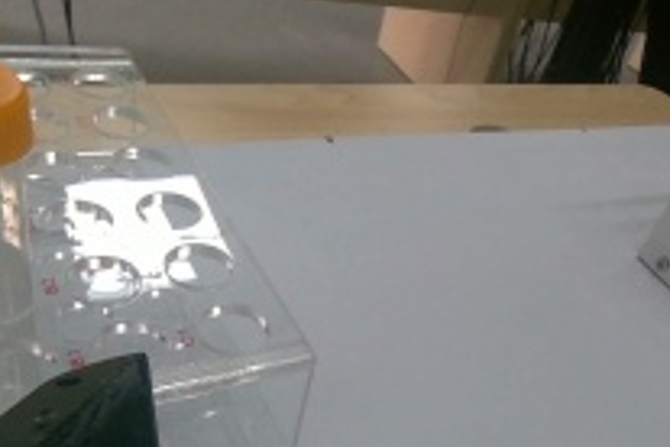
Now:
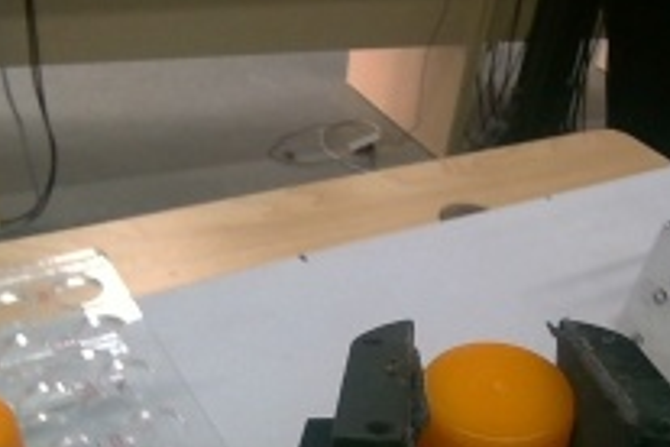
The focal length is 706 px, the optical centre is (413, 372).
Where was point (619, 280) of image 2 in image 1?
[646, 213]
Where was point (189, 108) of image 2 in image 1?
[216, 48]
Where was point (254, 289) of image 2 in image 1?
[276, 159]
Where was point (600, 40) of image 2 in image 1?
[637, 34]
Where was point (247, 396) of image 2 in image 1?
[259, 252]
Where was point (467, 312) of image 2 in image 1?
[492, 215]
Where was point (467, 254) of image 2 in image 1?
[497, 164]
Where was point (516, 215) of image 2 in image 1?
[550, 139]
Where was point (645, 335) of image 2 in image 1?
out of view
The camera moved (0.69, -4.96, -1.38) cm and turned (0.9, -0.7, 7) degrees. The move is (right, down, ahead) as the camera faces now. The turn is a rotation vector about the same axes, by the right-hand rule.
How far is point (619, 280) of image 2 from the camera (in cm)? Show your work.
Match in image 1: (646, 213)
Lens distortion: small
Without the rotation = (646, 213) rotated by (-0.9, 0.7, -7) degrees = (634, 196)
Parallax in y = 196 - 280 = -84 px
Pixels from centre = 196 - 372 = -176 px
Depth = (focal length * move down - pixels from centre * move ahead) / parallax = (706 * (-4.96) - (-176) * (-1.38)) / (-84) = (-3501.76 - 242.88) / (-84) = -3744.64 / (-84) = 44.6 cm
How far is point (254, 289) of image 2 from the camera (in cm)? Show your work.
Match in image 1: (276, 159)
Lens distortion: small
Without the rotation = (276, 159) rotated by (-0.9, 0.7, -7) degrees = (261, 189)
Parallax in y = 189 - 289 = -100 px
Pixels from centre = 189 - 372 = -183 px
Depth = (focal length * move down - pixels from centre * move ahead) / parallax = (706 * (-4.96) - (-183) * (-1.38)) / (-100) = (-3501.76 - 252.54) / (-100) = -3754.3 / (-100) = 37.5 cm
